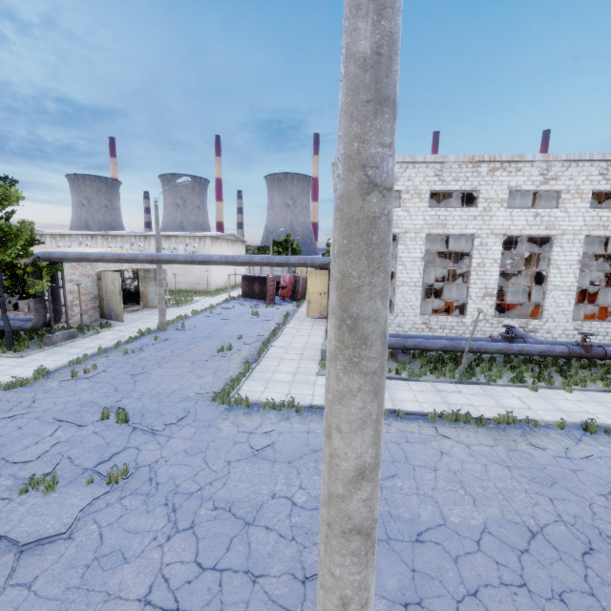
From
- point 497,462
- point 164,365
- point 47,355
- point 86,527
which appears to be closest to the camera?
point 86,527

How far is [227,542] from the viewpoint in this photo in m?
5.77

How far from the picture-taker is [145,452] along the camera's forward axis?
831cm

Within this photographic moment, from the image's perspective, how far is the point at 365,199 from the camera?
5.40 ft

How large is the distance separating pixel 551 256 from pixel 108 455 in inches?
926

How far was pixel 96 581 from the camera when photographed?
16.5ft

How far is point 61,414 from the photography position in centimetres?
1019

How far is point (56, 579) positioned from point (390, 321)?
18.0 meters

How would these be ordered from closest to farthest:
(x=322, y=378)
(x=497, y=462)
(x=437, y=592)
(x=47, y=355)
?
1. (x=437, y=592)
2. (x=497, y=462)
3. (x=322, y=378)
4. (x=47, y=355)

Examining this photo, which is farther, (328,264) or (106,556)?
(328,264)

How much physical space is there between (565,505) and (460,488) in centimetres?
216

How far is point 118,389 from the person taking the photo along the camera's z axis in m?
12.2

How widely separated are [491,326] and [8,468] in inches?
887

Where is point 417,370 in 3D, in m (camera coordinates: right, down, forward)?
(5.44, 3.17, 14.83)

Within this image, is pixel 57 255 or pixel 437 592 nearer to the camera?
pixel 437 592

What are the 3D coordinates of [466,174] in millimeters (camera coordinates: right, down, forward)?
(9495, -7748, 18031)

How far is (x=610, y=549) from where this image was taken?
5.78 metres

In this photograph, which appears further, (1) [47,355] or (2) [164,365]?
(1) [47,355]

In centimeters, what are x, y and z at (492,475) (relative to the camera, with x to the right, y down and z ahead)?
(470, 429, 770)

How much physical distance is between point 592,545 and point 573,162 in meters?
19.7

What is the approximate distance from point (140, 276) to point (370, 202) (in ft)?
106

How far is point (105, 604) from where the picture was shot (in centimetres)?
471

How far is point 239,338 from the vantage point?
19.7 metres
